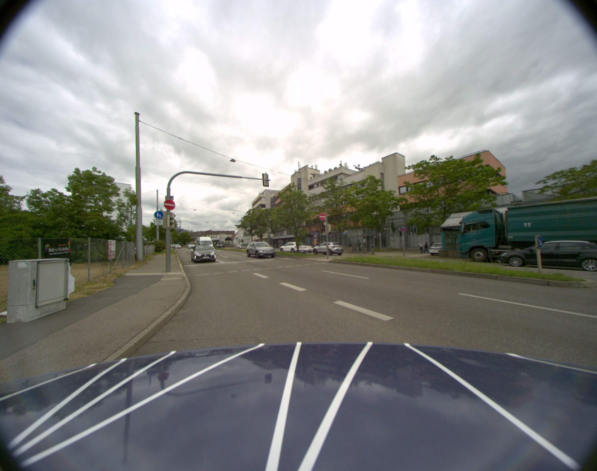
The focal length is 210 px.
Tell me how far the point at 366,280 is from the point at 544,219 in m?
13.5

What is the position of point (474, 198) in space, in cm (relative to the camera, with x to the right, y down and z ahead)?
(2237, -509, 2685)

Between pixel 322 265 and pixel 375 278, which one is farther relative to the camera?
pixel 322 265

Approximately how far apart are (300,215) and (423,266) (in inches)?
548

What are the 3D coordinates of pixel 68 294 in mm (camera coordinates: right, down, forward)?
(-5131, 1262, 4659)

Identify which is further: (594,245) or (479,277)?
(594,245)

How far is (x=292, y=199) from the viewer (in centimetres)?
1995

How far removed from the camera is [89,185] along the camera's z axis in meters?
15.5

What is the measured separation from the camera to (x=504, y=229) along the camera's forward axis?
46.9 ft

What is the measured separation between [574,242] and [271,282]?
17.2 meters

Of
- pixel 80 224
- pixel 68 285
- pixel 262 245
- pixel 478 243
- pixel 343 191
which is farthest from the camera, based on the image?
pixel 343 191

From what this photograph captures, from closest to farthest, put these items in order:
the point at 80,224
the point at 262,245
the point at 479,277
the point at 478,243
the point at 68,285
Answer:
the point at 68,285
the point at 479,277
the point at 80,224
the point at 478,243
the point at 262,245

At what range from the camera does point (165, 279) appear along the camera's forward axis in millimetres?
9445

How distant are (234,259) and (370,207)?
80.4 ft

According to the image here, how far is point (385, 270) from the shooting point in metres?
10.8

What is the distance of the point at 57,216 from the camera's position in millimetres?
12773

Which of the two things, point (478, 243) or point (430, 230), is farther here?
point (430, 230)

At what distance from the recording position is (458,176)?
28.1 m

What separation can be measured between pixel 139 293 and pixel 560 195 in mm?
37198

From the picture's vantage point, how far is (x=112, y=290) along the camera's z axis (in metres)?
6.96

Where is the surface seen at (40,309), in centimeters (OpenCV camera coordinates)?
(-511, 141, 414)

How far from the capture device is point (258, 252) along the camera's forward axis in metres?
20.2

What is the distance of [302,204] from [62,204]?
1749cm
